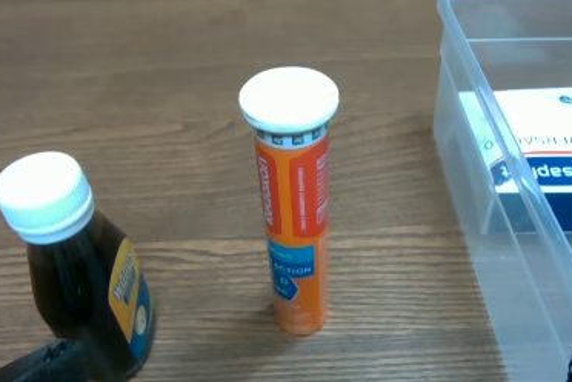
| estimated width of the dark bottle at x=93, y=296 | 43mm |
